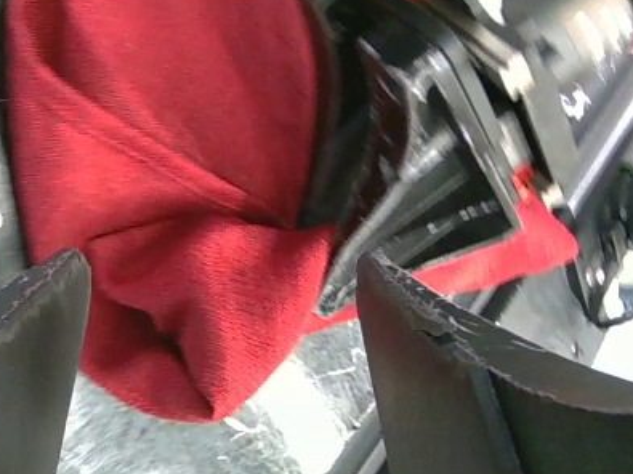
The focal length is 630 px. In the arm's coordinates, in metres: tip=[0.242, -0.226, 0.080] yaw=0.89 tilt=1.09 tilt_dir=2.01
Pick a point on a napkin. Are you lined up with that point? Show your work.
Napkin: at (154, 329)
Going straight down, the gripper lands at: (106, 257)
Offset right in the picture: about 0.013 m
Offset up in the picture: about -0.022 m
Picture right, in the arm's axes = (cos(yaw), sin(yaw)) = (cos(0.89), sin(0.89)) = (0.629, 0.777)
Picture up, in the arm's axes = (-sin(yaw), cos(yaw)) = (-0.777, 0.629)
Move = offset right * picture right + offset up * picture up = 0.013 * (0.629, 0.777) + (-0.022) * (-0.777, 0.629) = (0.025, -0.004) m
Goal = tip + move = (0.242, -0.226) + (0.025, -0.004) = (0.267, -0.230) m
Length of the move = sqrt(0.025^2 + (-0.004)^2) = 0.025 m
Lined up (within 0.02 m)? 0.025 >= 0.02, so no
